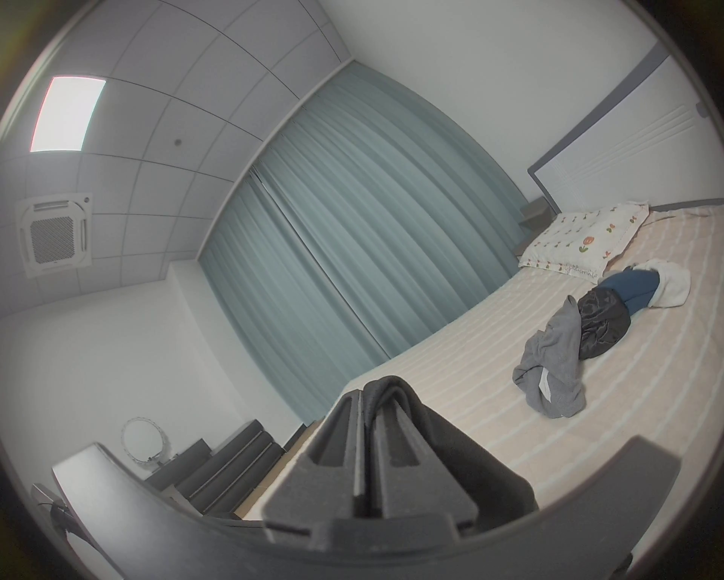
Behind point (360, 219), at a greater camera distance, sits point (249, 348), by 71 centimetres.
From the lens, point (460, 133) is about 120 centimetres away.
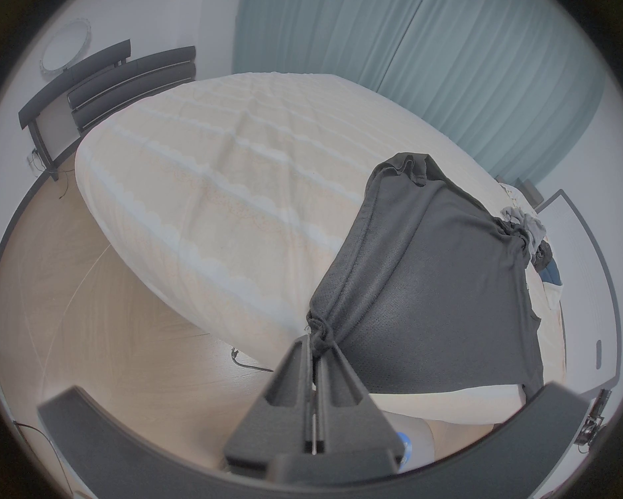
Behind point (194, 256), at a greater camera distance, sits point (424, 246), by 6 centimetres.
From the lens, point (336, 150) is about 24 centimetres away.
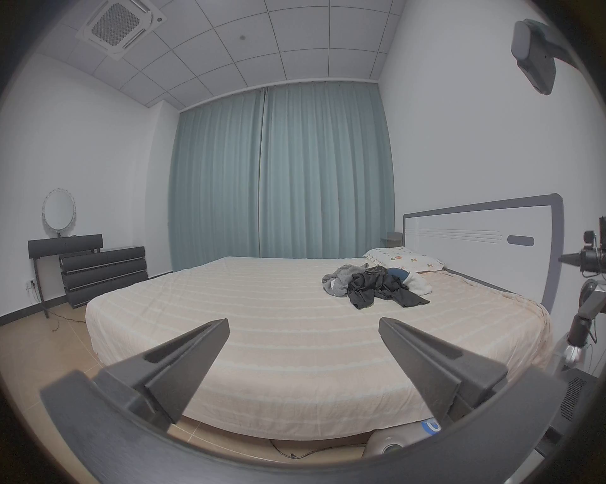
Behind point (411, 261), at a greater camera distance, sits point (210, 167), by 103 centimetres.
From the lens, point (231, 315) is about 53 centimetres away.
